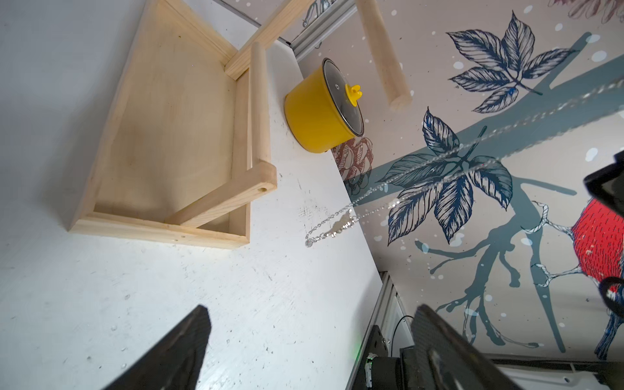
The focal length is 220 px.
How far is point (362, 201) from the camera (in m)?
0.701
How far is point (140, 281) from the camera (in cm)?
20.1
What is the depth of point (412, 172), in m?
0.599
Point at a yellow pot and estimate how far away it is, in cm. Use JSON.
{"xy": [323, 115], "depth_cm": 44.0}
